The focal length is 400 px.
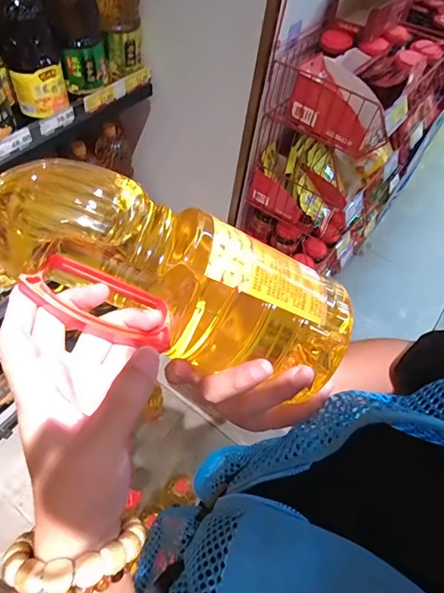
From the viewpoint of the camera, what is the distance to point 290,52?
89.2 centimetres

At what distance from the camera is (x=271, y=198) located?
1136 millimetres

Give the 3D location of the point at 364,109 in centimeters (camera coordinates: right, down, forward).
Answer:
(29.0, -38.1, 84.2)

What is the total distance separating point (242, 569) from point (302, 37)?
1.01m

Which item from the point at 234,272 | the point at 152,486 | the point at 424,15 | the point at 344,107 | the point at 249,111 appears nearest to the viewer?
the point at 234,272

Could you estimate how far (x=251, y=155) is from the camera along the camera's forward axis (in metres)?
1.09

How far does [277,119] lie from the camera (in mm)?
977

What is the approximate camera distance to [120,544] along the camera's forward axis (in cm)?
22.5

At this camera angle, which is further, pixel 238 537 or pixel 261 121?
pixel 261 121

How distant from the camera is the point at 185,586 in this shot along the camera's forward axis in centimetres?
31.0

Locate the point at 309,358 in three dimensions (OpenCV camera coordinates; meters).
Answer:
(0.064, 0.046, 0.303)

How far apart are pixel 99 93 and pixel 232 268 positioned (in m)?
0.89

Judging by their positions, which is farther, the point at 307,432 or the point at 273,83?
the point at 273,83

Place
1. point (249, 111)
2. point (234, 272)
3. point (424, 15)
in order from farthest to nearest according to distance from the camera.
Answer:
point (424, 15) → point (249, 111) → point (234, 272)

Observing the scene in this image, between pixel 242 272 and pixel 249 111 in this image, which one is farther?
pixel 249 111

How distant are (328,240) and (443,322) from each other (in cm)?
109.2

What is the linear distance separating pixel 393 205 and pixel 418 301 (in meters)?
0.56

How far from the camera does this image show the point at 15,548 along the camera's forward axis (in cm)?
22.2

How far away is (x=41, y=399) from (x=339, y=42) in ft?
3.39

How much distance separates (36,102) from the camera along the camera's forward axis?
83.6cm

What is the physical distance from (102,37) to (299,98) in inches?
18.09

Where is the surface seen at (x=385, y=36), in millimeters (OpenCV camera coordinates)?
(381, -608, 970)

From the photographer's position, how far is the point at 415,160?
1.97 m
